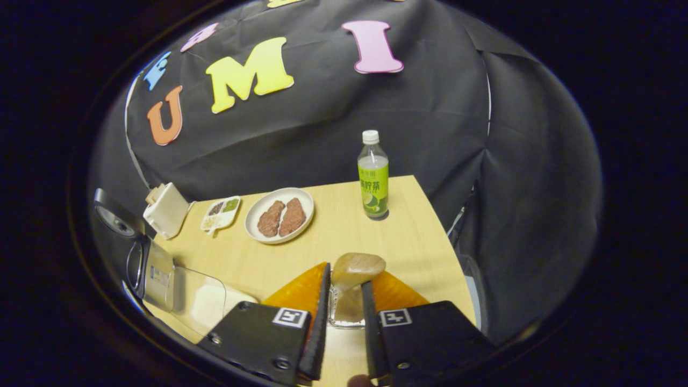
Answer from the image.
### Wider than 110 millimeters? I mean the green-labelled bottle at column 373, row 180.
No

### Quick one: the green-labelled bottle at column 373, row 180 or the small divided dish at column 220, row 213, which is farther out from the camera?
The small divided dish

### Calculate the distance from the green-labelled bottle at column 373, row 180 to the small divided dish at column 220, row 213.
Roughly 535 millimeters

